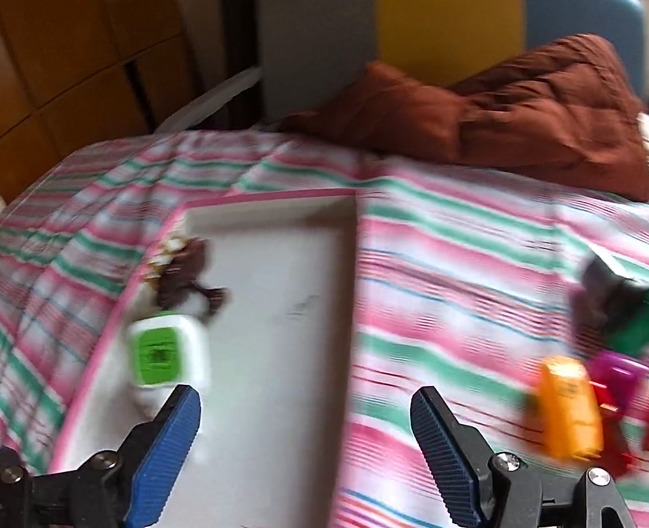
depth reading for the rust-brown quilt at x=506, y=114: 34.2 centimetres
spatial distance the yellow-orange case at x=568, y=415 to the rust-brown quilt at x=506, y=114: 33.0 centimetres
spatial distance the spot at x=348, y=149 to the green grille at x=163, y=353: 33.4 centimetres
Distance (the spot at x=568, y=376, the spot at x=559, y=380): 0.7 centimetres
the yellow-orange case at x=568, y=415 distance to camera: 15.0 centimetres
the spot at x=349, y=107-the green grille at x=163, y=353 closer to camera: the green grille at x=163, y=353
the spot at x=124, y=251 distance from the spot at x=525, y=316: 40.0 centimetres
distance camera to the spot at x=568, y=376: 16.5 centimetres
